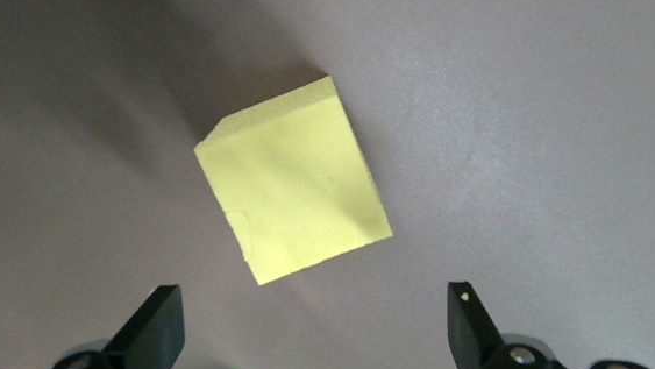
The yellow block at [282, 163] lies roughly 49 mm from the fingertips.
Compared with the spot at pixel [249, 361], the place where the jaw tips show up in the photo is higher.
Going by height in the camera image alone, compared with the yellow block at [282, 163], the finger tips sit lower.
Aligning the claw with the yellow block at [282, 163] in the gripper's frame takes 14 mm to the left and 43 mm up.
